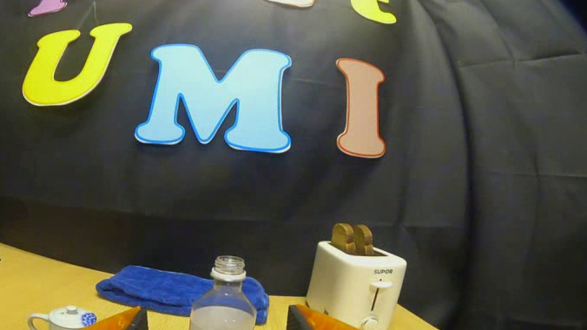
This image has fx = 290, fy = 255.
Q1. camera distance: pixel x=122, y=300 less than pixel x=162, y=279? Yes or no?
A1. Yes.

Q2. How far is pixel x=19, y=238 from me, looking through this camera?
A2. 419 millimetres.

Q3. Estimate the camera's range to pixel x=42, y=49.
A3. 483 millimetres.

